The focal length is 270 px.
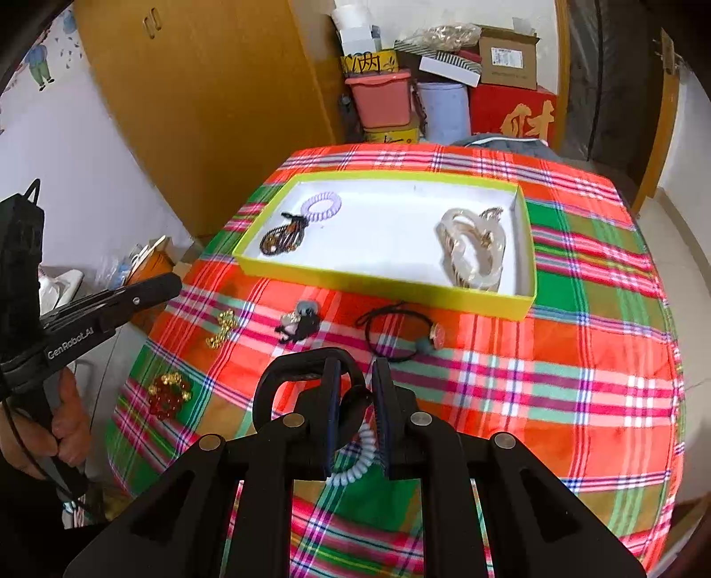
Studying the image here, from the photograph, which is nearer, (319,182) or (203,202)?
(319,182)

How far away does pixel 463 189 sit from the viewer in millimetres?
270

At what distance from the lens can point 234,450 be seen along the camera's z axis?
67 millimetres

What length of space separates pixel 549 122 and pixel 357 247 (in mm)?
1167

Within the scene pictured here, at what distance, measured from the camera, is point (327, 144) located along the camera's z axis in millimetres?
718

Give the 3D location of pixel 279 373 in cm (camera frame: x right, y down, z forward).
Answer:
(-4.0, 4.1, 14.1)

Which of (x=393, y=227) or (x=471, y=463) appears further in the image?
(x=393, y=227)

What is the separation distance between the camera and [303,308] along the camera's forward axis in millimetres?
229

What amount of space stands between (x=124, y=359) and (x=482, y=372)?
61.0 cm

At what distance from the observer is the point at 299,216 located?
0.300 metres

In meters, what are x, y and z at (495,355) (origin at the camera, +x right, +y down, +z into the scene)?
(0.106, 0.042, 0.182)

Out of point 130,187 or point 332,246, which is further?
point 130,187

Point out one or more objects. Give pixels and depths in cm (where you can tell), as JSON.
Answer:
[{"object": "bead", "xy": [400, 333], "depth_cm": 21.0}, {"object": "pale coil tie", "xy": [355, 467]}, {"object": "yellow tray", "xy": [377, 284], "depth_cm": 21.6}, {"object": "lilac coil tie", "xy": [321, 206]}, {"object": "beaded bracelet", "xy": [281, 235]}]

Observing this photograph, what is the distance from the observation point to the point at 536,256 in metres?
0.223

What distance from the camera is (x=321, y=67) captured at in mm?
568

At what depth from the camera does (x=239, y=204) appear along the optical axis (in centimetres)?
95.1

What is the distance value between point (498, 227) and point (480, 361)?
10.6 centimetres

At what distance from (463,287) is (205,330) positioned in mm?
249
